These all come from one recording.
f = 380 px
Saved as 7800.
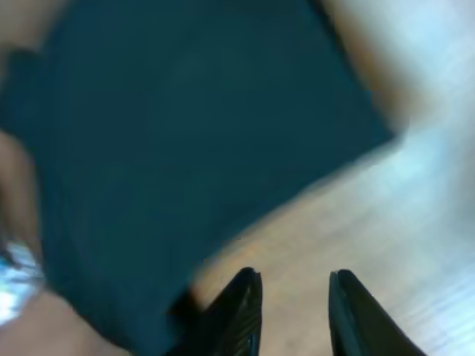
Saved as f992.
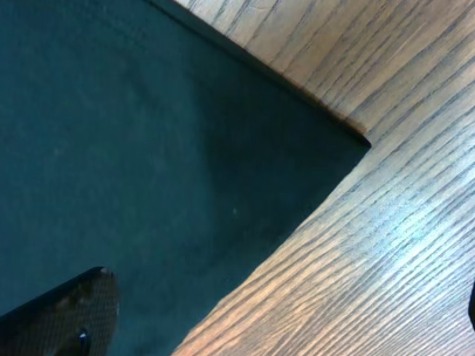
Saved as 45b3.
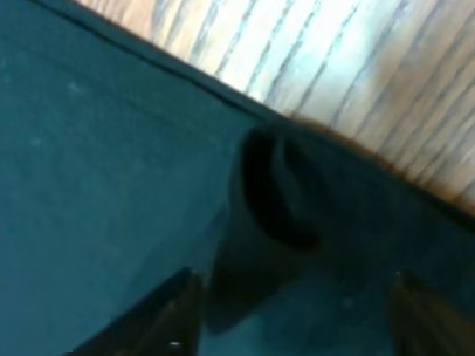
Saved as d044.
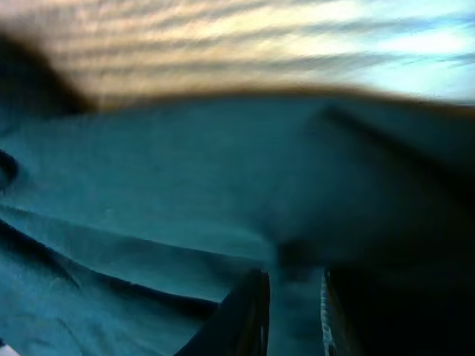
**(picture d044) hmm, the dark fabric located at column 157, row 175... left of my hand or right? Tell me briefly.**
The answer is left.

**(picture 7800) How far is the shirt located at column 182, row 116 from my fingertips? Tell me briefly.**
39.5cm from the fingertips.

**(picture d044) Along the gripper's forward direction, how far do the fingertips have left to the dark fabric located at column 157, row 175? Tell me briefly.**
2.4cm forward.

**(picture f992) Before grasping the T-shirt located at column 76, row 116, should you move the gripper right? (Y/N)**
N

